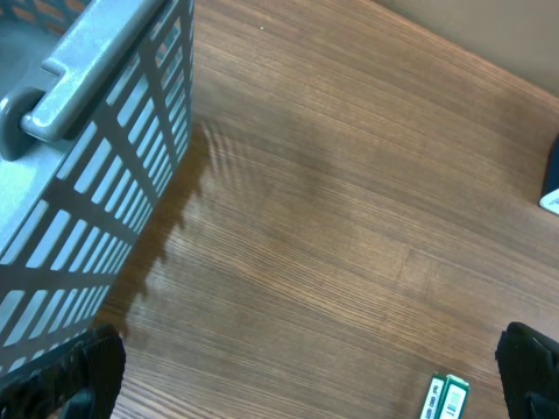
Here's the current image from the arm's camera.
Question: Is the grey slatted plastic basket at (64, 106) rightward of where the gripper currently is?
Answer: no

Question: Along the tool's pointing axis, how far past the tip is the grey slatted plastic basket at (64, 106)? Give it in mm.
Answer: 36 mm

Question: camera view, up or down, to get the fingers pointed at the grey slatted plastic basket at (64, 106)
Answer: up

